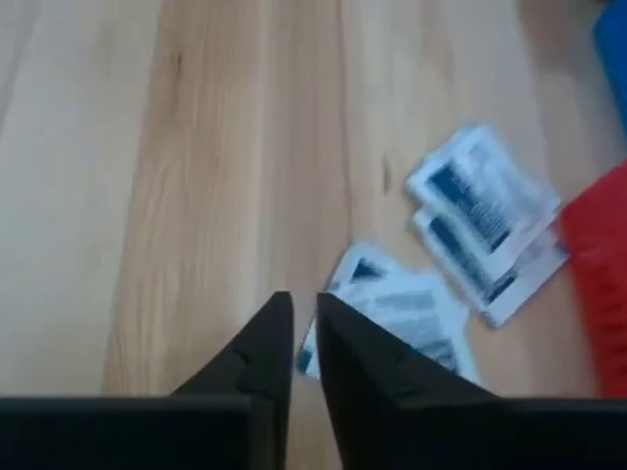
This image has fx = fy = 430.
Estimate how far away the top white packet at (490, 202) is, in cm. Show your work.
Physical span ≈ 5.3 cm
Opposite edges: (438, 150), (530, 242)
Span in the image = sqrt((530 - 438)^2 + (242 - 150)^2) = 130 px
Distance from the camera = focal length * physical span / span in the image = 430 * 5.3 / 130 = 17.5 cm
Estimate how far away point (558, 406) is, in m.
0.04
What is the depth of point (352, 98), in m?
0.18
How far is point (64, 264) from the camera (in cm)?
12.9
